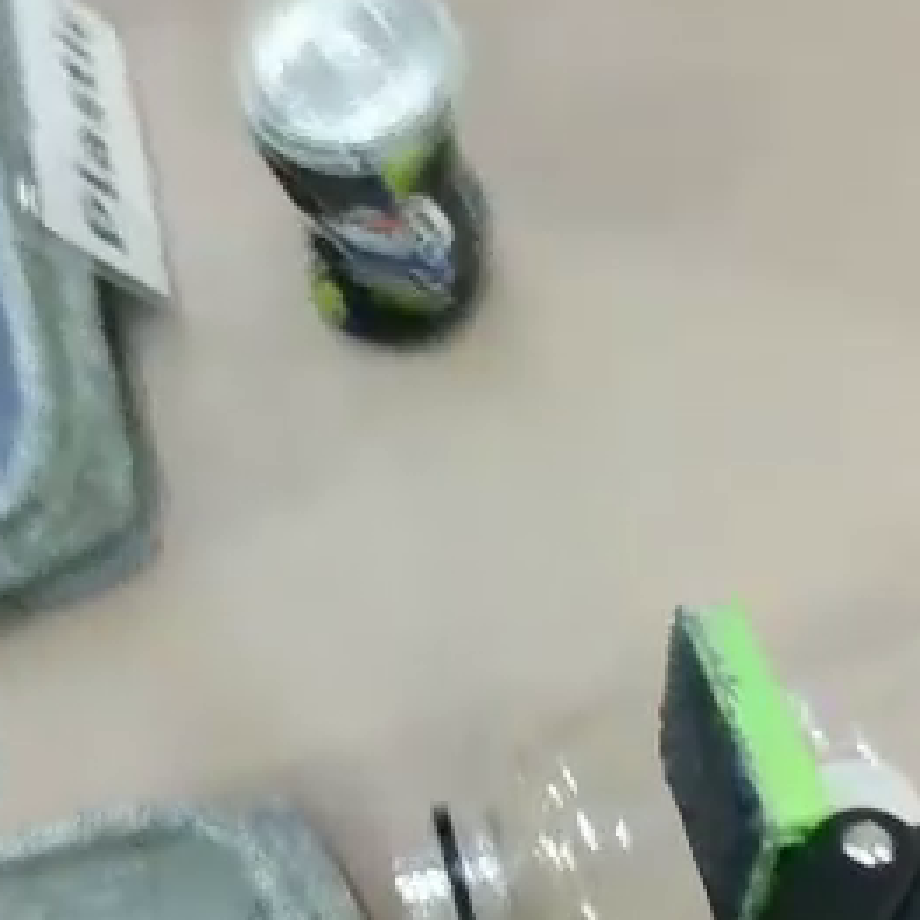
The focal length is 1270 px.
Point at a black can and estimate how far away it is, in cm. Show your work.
Pixel: (358, 54)
Edge pixels: (273, 168), (456, 142)
Apparent span = sqrt((456 - 273)^2 + (168 - 142)^2) = 185 px
Real span: about 4.8 cm
Depth = focal length * real span / apparent span = 1270 * 4.8 / 185 = 33.0 cm
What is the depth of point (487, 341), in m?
0.408
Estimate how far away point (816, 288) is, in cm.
39.9
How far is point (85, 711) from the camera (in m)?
0.381
